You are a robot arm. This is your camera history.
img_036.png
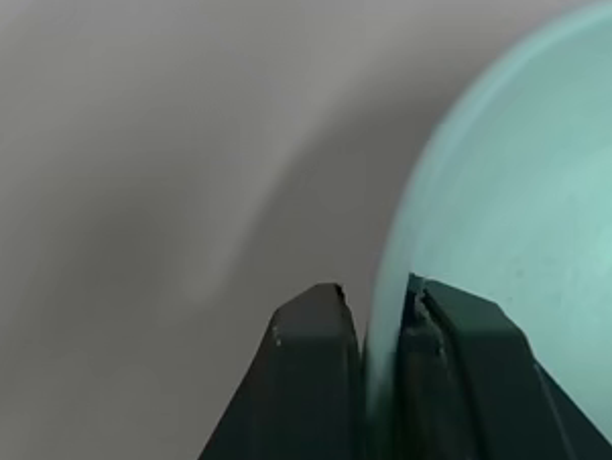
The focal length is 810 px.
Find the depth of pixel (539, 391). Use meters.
It's about 0.070 m away.

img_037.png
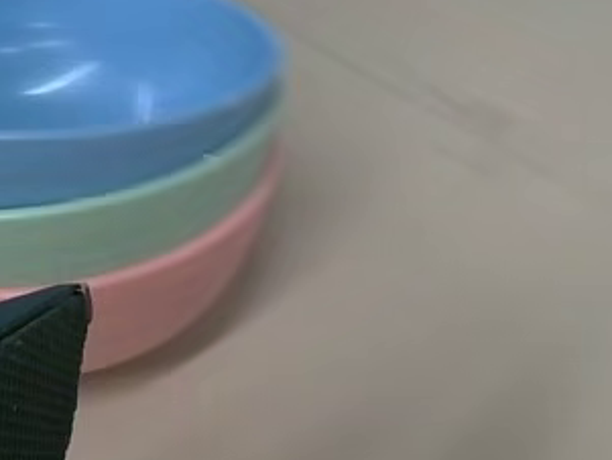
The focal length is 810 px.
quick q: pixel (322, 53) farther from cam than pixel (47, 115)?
Yes

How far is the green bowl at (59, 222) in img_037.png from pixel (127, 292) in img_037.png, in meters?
That's roughly 0.027 m.

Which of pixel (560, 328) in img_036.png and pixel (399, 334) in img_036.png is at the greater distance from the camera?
It's pixel (560, 328) in img_036.png.

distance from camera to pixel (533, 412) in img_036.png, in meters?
It's about 0.068 m away.

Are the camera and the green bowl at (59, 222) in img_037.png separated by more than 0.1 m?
Yes

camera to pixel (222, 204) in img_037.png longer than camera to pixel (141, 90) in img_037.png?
No

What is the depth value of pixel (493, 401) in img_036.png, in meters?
0.069 m.

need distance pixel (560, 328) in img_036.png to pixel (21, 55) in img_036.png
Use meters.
Around 0.117 m, point to point.

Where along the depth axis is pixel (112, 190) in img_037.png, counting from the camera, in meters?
Its depth is about 0.180 m.

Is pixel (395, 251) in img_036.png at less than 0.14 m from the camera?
Yes

